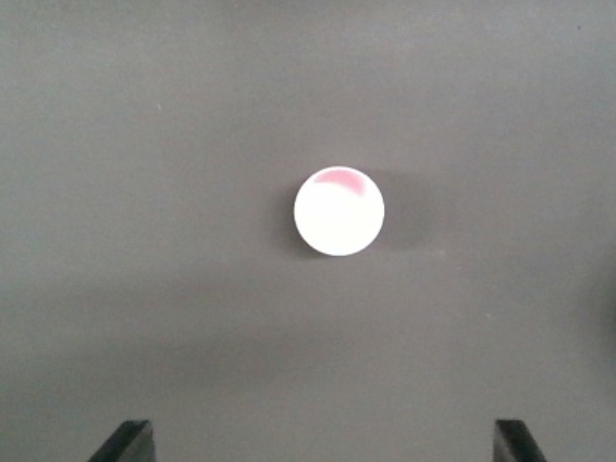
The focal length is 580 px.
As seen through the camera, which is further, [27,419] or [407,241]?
[27,419]

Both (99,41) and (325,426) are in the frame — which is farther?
(325,426)

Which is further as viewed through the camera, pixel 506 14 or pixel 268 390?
pixel 268 390

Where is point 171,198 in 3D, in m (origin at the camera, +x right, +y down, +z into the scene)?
(-0.132, -0.032, 0.577)

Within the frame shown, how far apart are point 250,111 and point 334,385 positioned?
0.29m

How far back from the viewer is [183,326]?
60.4 cm

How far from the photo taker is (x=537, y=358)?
59.9 cm

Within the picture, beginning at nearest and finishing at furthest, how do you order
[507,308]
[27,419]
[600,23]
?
[600,23] → [507,308] → [27,419]

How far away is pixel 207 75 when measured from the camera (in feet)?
1.81

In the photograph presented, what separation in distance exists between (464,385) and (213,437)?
0.28 m

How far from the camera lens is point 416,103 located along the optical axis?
55.0 cm

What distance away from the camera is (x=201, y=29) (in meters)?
0.54

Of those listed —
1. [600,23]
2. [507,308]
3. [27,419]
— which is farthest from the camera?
[27,419]

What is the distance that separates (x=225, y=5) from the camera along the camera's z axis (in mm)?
536

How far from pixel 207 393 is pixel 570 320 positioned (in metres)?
0.39

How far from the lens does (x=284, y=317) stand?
599 mm

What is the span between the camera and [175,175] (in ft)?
1.88

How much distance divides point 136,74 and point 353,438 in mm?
434

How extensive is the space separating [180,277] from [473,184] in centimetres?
30.7

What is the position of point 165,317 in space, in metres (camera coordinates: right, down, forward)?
(-0.145, 0.089, 0.603)

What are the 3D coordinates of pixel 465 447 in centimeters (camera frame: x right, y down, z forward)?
(17.5, 24.0, 62.4)

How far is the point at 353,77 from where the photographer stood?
546 millimetres

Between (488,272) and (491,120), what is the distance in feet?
0.51
